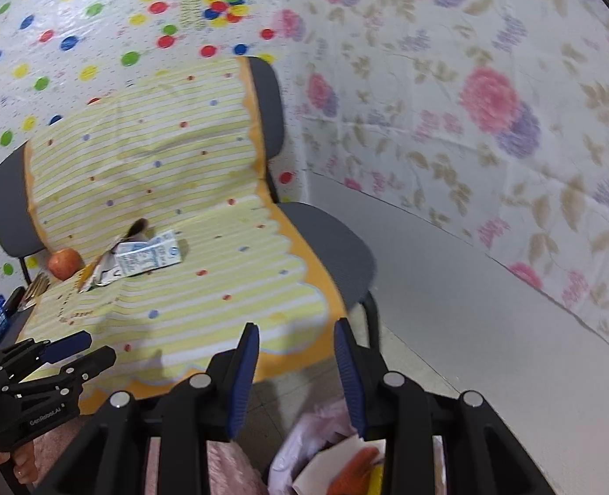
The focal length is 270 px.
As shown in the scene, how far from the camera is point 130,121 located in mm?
434

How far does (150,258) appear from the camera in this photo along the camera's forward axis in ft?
1.21

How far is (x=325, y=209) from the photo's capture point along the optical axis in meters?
0.89

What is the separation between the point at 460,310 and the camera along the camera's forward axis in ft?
1.70

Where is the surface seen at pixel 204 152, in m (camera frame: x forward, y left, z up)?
(0.510, 0.204, 0.199)

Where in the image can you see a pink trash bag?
(339, 473)

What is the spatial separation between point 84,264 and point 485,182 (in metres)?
0.84

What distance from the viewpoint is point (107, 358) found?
161mm

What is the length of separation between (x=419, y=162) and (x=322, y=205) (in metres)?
0.45

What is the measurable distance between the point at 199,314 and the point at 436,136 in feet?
1.60

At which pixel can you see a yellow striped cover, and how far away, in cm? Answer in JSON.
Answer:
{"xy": [216, 293], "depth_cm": 32.6}

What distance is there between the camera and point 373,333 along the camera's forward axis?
0.36 metres

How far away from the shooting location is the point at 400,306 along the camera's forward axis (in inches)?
28.29

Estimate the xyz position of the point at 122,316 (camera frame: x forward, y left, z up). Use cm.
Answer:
(28.8, 23.8, -8.6)

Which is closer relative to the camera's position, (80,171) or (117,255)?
(117,255)

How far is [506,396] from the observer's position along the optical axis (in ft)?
1.38

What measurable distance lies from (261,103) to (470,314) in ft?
2.06

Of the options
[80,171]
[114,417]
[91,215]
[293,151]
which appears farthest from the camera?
[293,151]

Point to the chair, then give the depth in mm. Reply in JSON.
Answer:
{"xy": [339, 249], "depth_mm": 369}
